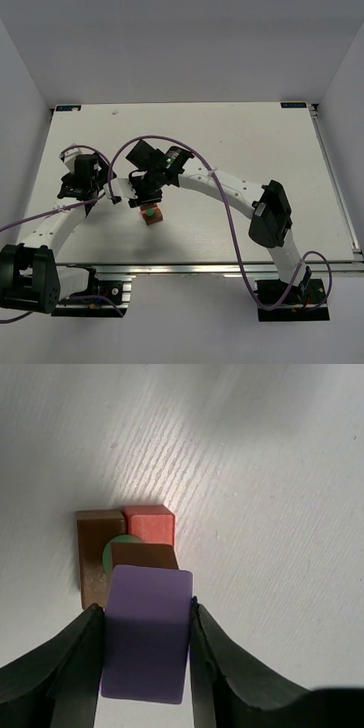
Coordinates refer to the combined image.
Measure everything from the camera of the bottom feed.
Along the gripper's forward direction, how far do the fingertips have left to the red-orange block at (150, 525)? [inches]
Around 3.8 in forward.
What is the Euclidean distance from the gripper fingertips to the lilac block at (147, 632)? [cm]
That's about 1.4 cm.
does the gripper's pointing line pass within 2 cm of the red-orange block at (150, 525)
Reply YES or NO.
NO
